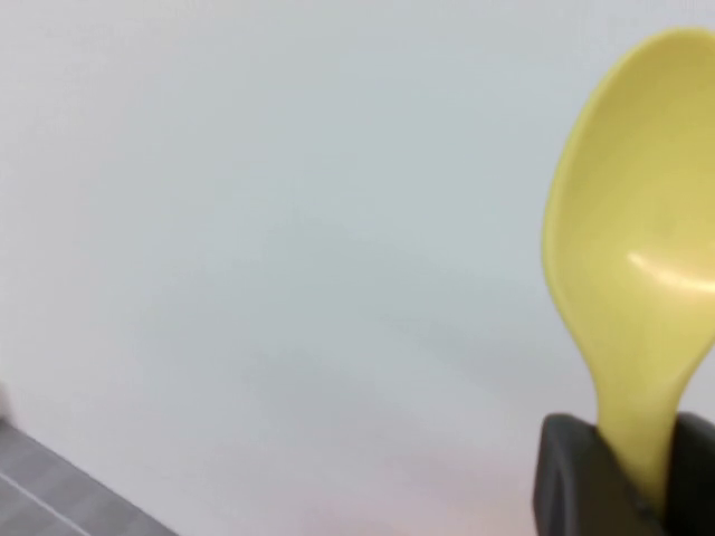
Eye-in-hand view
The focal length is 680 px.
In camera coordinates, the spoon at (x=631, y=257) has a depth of 117 mm.
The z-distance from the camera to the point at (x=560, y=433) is 106 mm.
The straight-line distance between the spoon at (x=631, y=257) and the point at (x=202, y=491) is 400 mm.
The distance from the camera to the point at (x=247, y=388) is 391 mm.
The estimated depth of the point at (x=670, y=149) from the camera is 117 mm.
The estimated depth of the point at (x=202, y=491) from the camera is 459 mm.
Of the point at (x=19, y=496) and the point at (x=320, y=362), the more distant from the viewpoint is the point at (x=19, y=496).
